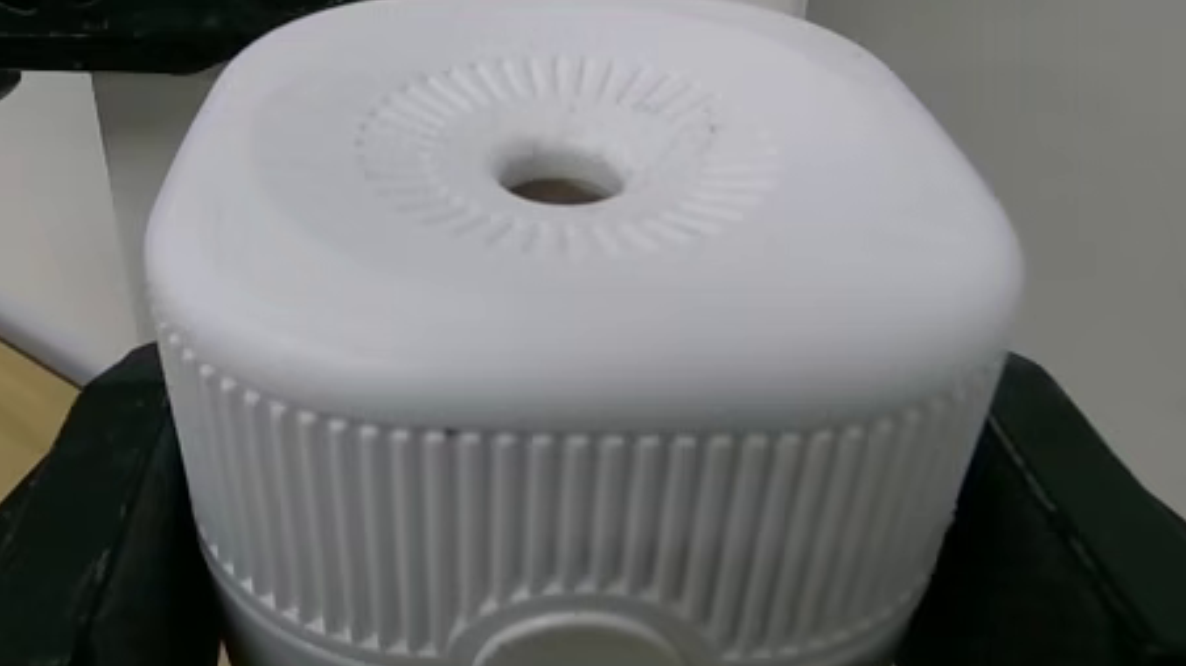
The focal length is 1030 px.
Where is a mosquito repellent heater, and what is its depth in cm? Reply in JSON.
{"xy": [575, 397], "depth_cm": 5.6}
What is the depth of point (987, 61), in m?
0.143
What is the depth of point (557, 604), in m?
0.061
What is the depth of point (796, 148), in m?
0.071
